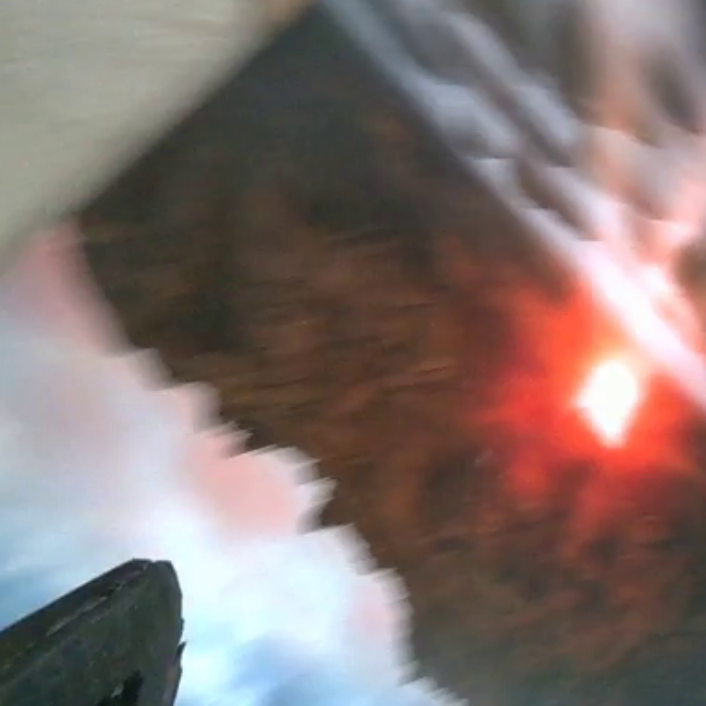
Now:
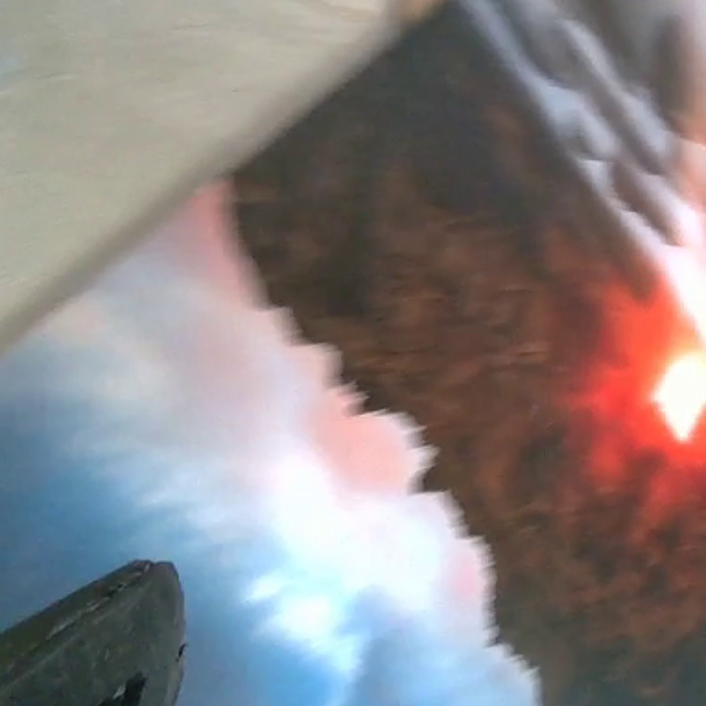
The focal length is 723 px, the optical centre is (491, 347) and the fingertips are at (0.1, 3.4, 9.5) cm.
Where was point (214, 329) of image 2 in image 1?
[67, 380]
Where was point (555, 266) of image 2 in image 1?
[455, 275]
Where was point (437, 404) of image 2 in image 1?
[330, 435]
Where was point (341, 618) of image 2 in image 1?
[236, 670]
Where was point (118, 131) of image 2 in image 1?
out of view
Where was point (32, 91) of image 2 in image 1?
out of view
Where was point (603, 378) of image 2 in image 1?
[518, 389]
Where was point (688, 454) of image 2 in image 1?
[621, 459]
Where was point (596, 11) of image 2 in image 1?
[483, 0]
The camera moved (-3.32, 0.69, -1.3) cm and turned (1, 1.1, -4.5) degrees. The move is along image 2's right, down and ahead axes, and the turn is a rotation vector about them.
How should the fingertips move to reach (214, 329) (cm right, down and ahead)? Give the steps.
Same point in image 1: (67, 380)
Lens distortion: small
With the camera's turn undone = (67, 380) rotated by (-1, -1.1, 4.5) degrees = (46, 359)
Parallax in x = 46 - 214 = -168 px
Pixels from centre = 46 - 491 = -445 px
Depth = (focal length × move right - pixels from centre × move ahead) / parallax = (723 × (-3.32) - (-445) × (-1.3)) / (-168) = (-2400.36 - 578.5) / (-168) = -2978.86 / (-168) = 17.7 cm
Right of the camera = (x - centre x) × depth / focal length = (214 - 491) × 17.7 / 723 = -6.8 cm
Down from the camera = (y - centre y) × depth / focal length = (329 - 347) × 17.7 / 723 = -0.4 cm
From the fingertips = (right, down, depth) - fingertips = (-6.8, -0.4, 17.7) - (0.1, 3.4, 9.5) = (-6.9, -3.8, 8.2) cm
Is that point where the fingertips would close? no
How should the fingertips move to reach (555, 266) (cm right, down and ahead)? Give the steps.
Same point in image 1: (455, 275)
Lens distortion: small
With the camera's turn undone = (455, 275) rotated by (-1, -1.1, 4.5) degrees = (446, 284)
Parallax in x = 446 - 555 = -109 px
Pixels from centre = 446 - 491 = -45 px
Depth = (focal length × move right - pixels from centre × move ahead) / parallax = (723 × (-3.32) - (-45) × (-1.3)) / (-109) = (-2400.36 - 58.5) / (-109) = -2458.86 / (-109) = 22.6 cm
Right of the camera = (x - centre x) × depth / focal length = (555 - 491) × 22.6 / 723 = 2.0 cm
Down from the camera = (y - centre y) × depth / focal length = (266 - 347) × 22.6 / 723 = -2.5 cm
From the fingertips = (right, down, depth) - fingertips = (2.0, -2.5, 22.6) - (0.1, 3.4, 9.5) = (1.9, -5.9, 13.1) cm
Is that point where the fingertips would close? no
